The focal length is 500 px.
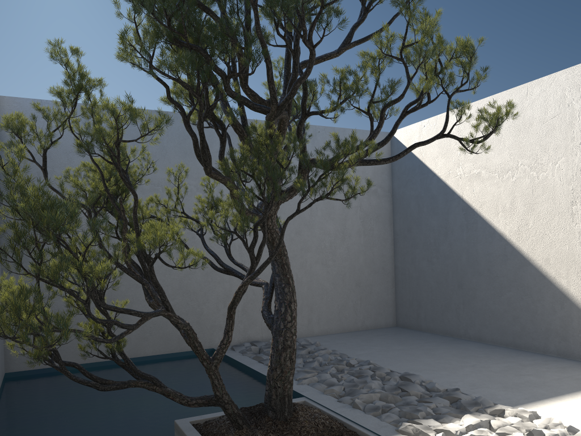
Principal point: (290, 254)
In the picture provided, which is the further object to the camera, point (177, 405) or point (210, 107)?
point (177, 405)

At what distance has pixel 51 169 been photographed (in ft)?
17.0

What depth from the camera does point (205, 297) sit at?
5.90 meters

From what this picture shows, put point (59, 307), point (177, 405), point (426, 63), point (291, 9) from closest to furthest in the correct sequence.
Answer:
point (291, 9) → point (426, 63) → point (177, 405) → point (59, 307)

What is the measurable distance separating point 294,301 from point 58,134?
357 cm

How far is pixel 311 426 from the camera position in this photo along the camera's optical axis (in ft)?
9.90

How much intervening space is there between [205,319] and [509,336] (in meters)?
3.39

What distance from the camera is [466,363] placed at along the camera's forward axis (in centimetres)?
475

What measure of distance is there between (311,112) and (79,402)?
3.01 metres

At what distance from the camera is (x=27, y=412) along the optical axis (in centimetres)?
384

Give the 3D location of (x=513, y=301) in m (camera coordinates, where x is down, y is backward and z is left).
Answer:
(0.50, -5.35, -2.38)

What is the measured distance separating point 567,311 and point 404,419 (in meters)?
2.52

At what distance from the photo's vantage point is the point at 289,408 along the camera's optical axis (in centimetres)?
305

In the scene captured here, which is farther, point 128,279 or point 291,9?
point 128,279

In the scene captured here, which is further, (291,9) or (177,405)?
(177,405)

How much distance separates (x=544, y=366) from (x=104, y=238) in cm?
421

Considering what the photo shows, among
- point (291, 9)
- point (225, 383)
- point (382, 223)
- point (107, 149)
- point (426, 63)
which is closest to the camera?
point (291, 9)

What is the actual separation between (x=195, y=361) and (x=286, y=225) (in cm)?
339

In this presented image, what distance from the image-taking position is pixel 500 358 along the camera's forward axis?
4.92 meters

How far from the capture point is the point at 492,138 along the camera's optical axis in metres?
5.52

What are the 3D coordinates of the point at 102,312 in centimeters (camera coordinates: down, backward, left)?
(32, -278, 104)

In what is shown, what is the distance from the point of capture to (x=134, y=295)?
5.54 meters

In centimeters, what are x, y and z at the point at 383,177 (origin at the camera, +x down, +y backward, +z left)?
(-108, -706, -131)
